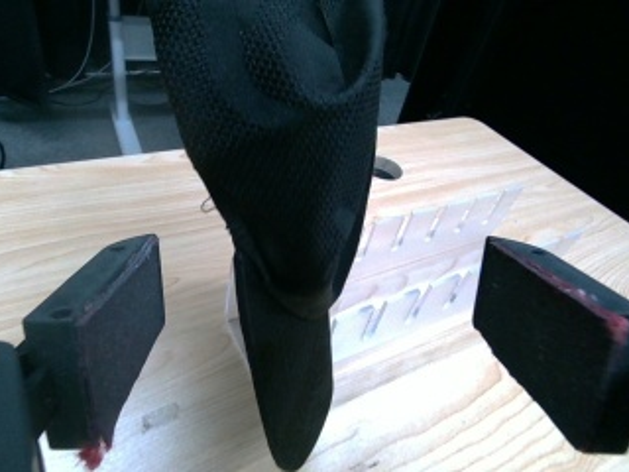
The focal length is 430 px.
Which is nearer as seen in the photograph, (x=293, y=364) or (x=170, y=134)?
(x=293, y=364)

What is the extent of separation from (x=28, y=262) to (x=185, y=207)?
135 millimetres

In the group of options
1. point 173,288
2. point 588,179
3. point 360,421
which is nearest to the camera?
point 360,421

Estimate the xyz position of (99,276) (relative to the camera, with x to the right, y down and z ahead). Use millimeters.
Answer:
(-39, 7, 74)

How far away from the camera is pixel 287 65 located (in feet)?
0.289

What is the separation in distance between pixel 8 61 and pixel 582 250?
1.620m

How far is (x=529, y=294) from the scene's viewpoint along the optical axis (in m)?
0.085

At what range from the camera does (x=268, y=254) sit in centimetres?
11.1

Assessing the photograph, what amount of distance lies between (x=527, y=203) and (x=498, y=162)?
0.087m

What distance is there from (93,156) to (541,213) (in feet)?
4.553

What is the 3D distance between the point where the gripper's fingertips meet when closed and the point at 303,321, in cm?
3.3

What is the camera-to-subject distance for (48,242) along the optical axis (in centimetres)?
32.0

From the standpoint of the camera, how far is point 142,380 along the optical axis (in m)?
0.261

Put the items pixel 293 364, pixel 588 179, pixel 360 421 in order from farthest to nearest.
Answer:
pixel 588 179
pixel 360 421
pixel 293 364

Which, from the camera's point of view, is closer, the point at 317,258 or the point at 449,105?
the point at 317,258

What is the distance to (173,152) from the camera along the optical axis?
0.442 m

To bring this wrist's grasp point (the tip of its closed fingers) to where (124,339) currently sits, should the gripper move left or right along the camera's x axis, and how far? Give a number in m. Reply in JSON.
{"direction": "left", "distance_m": 0.036}

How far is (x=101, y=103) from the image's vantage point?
1.653m

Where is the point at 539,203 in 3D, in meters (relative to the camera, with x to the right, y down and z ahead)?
(0.269, -0.039, 0.531)

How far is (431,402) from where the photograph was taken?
0.300 m

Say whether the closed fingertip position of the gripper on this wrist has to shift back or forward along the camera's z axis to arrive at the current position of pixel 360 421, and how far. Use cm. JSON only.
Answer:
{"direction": "forward", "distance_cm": 16.5}

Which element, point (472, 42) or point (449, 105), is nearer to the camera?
point (472, 42)

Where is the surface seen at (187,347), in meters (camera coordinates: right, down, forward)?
(-0.088, 0.077, 0.285)

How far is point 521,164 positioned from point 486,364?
35.8 cm

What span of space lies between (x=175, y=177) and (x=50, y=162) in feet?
3.960

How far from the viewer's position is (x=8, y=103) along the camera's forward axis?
151.9 cm

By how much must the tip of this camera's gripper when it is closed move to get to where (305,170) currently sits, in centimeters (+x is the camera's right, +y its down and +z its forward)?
(-0.2, -2.1, -1.6)
